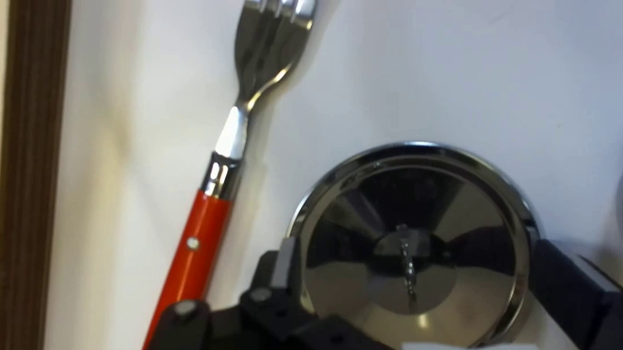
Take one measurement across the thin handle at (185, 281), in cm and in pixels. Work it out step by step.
Actual span: about 1.5 cm
Opposite edges: (167, 275), (206, 289)
Apparent span = sqrt((206 - 167)^2 + (289 - 275)^2) = 41 px
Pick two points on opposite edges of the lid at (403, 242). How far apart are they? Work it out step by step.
Actual span: about 9.3 cm
Opposite edges: (295, 214), (527, 274)
Apparent span = sqrt((527 - 295)^2 + (274 - 214)^2) = 240 px
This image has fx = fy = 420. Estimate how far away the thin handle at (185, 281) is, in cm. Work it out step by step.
Distance from the camera = focal length * actual span / apparent span = 420 * 1.5 / 41 = 15.4 cm
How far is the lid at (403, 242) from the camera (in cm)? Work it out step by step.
Distance from the camera = focal length * actual span / apparent span = 420 * 9.3 / 240 = 16.3 cm
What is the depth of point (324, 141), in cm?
16.0
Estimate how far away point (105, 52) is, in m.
0.163
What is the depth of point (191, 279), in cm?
16.2
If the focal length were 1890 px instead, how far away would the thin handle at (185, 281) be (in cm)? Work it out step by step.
Distance from the camera = focal length * actual span / apparent span = 1890 * 1.5 / 41 = 69.1 cm
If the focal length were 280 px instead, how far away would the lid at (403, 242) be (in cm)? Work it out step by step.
Distance from the camera = focal length * actual span / apparent span = 280 * 9.3 / 240 = 10.8 cm
